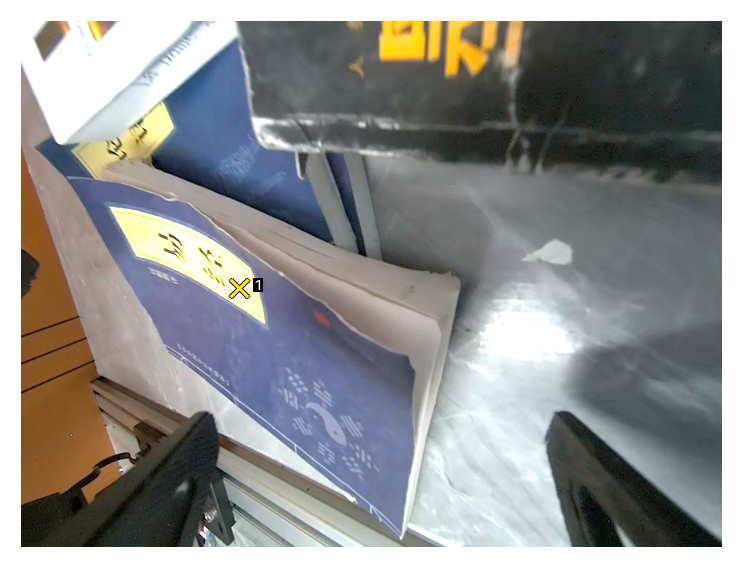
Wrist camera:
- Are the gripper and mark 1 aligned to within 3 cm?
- No
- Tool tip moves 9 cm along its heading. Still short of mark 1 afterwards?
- No
